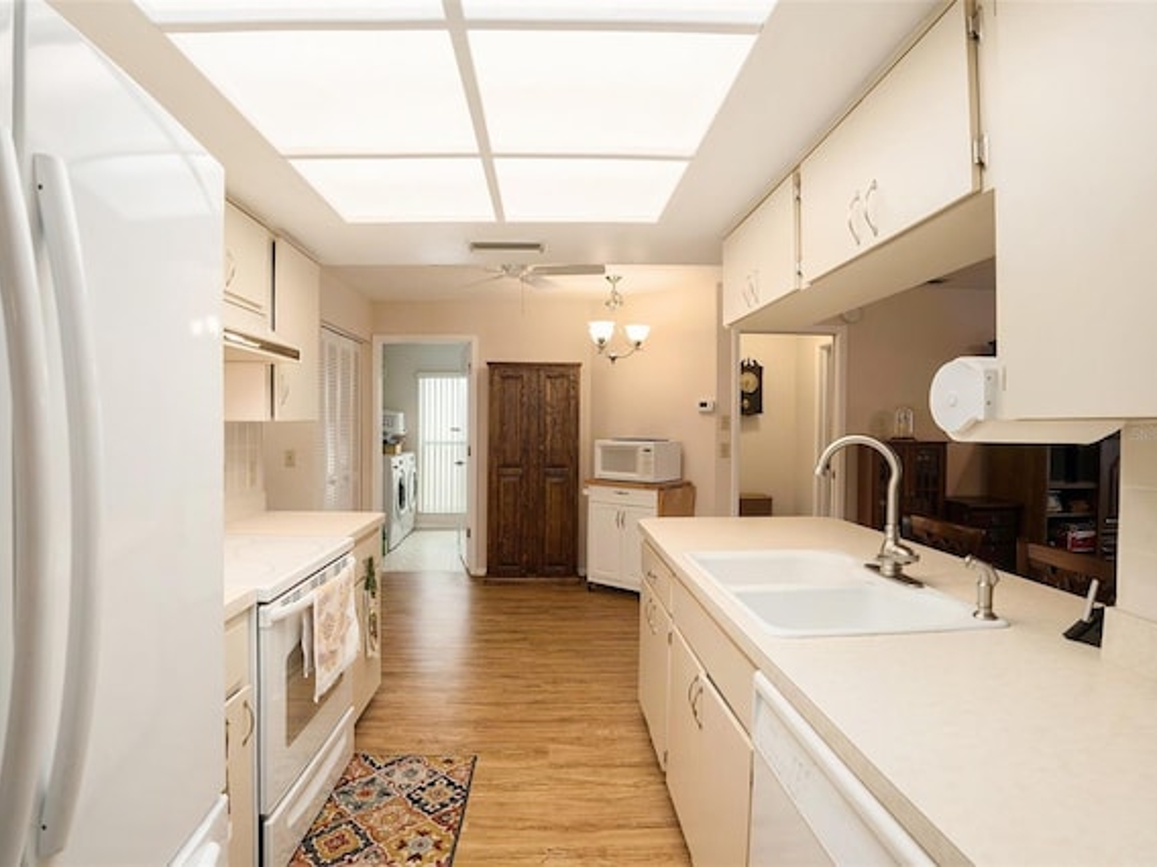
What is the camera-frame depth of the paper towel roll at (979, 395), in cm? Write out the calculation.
Edges: (931, 415), (1122, 421)
True size across the view ≈ 33.6 cm
Apparent size = √((1122 - 931)² + (421 - 415)²) = 191 px
Focal length ≈ 590 px
Depth = focal length × true size / apparent size = 590 × 33.6 / 191 = 103.8 cm
